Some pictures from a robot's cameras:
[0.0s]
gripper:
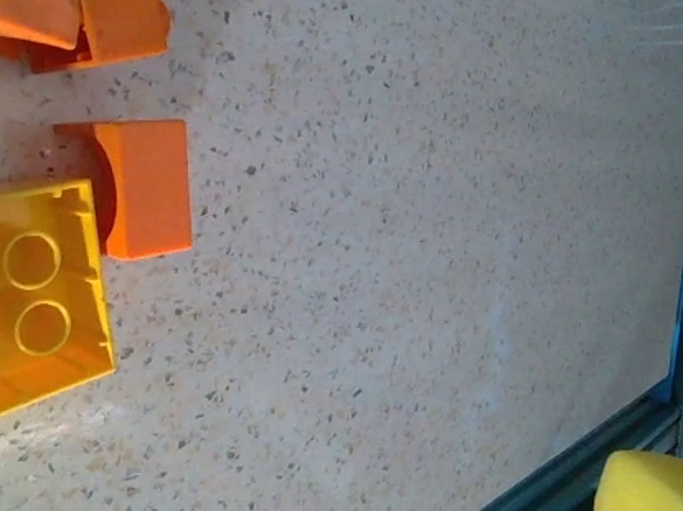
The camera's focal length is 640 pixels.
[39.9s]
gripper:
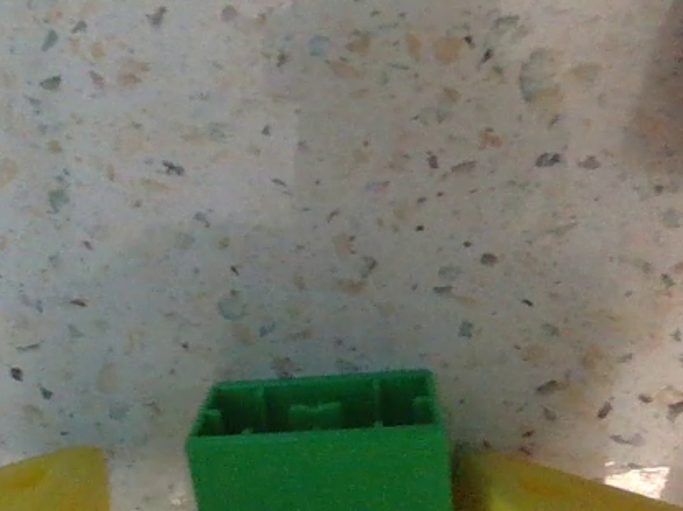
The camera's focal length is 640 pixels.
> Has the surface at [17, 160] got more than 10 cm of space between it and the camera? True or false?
false
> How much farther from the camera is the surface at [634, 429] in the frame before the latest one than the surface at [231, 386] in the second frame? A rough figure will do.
50 cm
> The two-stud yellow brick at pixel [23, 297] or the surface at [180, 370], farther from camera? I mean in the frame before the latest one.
the surface at [180, 370]
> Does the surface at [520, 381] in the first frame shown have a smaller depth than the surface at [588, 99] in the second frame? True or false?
false
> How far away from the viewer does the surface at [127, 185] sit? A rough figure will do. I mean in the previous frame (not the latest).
14 cm
